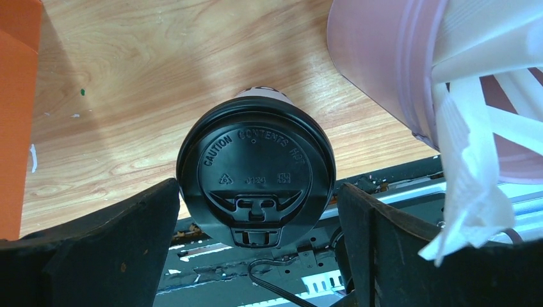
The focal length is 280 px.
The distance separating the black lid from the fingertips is 0.7 inches.
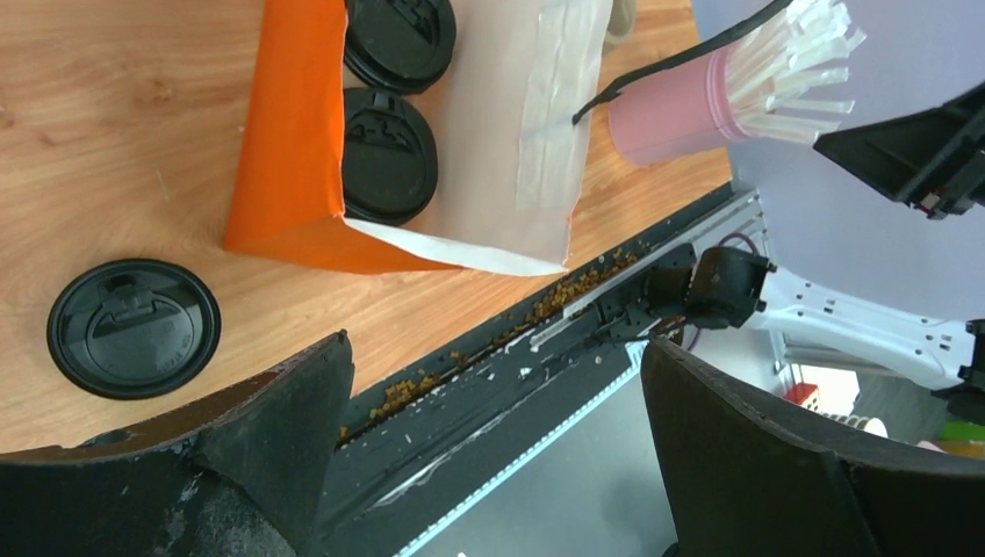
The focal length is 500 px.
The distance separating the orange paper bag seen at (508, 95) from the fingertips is 7.4 inches.
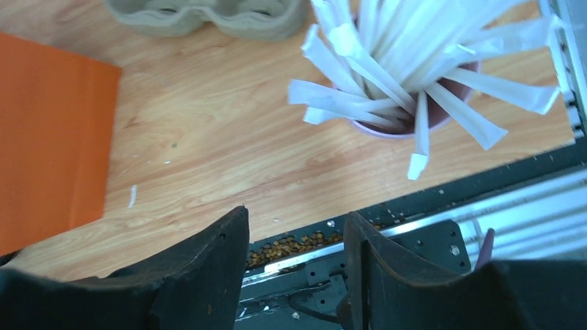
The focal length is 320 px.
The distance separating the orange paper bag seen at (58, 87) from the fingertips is 12.7 inches.
